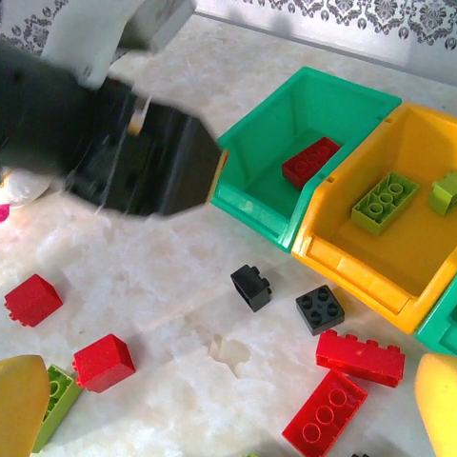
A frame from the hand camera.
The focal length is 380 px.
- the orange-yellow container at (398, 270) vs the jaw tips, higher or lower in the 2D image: higher
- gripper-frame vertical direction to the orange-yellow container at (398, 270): down
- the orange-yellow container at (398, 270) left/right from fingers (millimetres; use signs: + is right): 154
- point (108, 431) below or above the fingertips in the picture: below
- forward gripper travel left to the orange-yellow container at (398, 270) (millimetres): 224
